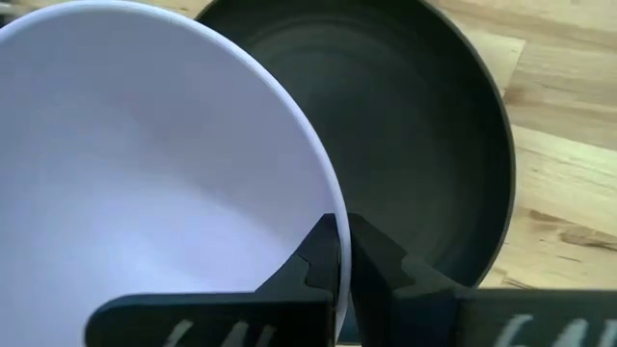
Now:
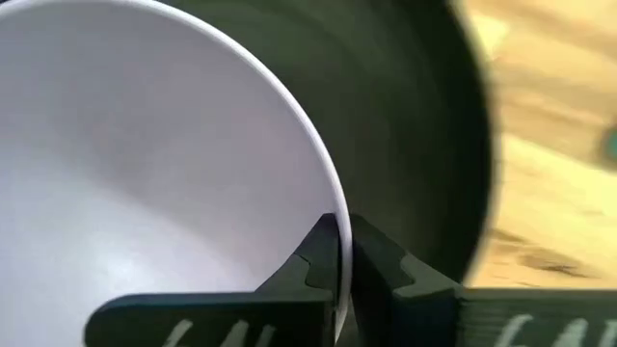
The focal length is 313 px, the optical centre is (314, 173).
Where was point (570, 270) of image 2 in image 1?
[610, 246]
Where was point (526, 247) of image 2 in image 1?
[565, 226]
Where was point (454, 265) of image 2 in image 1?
[488, 239]
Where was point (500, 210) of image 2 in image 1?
[537, 195]
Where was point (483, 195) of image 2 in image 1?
[506, 183]
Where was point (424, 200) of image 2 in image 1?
[464, 189]
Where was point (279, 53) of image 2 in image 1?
[344, 85]
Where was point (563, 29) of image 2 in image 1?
[582, 38]
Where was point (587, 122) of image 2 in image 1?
[616, 115]
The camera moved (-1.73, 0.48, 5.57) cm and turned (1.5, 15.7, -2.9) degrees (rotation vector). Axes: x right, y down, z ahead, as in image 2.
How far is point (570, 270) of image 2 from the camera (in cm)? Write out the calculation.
In image 1: (610, 246)
Lens distortion: small
Corrected for the turn = (610, 246) rotated by (-1.5, -15.7, 2.9) degrees = (476, 251)
Disparity in x = 476 − 570 = -94 px
Pixels from centre = 476 − 314 = 162 px
Depth = (focal length × move right − pixels from centre × move ahead) / disparity = (313 × (-1.73) − 162 × 5.57) / (-94) = (-541.49 − 902.34) / (-94) = -1443.83 / (-94) = 15.4 cm
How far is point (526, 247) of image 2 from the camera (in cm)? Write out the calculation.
In image 1: (565, 226)
Lens distortion: small
Corrected for the turn = (565, 226) rotated by (-1.5, -15.7, 2.9) degrees = (445, 235)
Disparity in x = 445 − 526 = -81 px
Pixels from centre = 445 − 314 = 131 px
Depth = (focal length × move right − pixels from centre × move ahead) / disparity = (313 × (-1.73) − 131 × 5.57) / (-81) = (-541.49 − 729.67) / (-81) = -1271.16 / (-81) = 15.7 cm
